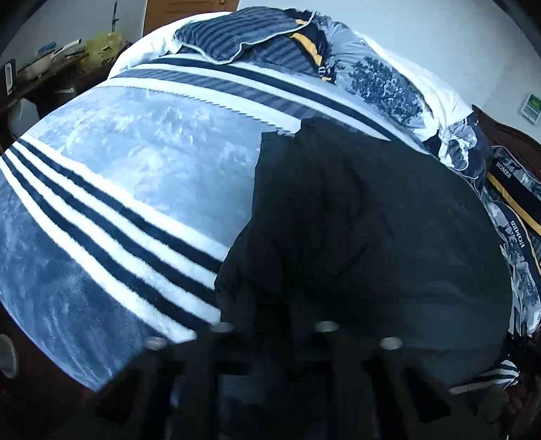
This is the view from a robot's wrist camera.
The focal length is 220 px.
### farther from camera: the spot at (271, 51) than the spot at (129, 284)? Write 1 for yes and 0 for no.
1

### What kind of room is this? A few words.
A bedroom

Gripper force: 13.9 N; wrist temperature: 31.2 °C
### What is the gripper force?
The gripper force is 13.9 N.

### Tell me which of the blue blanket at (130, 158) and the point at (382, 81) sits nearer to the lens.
The nearer to the camera, of the blue blanket at (130, 158) and the point at (382, 81), is the blue blanket.

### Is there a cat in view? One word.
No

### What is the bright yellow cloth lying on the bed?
The large cloth item lying there is black, not bright yellow.

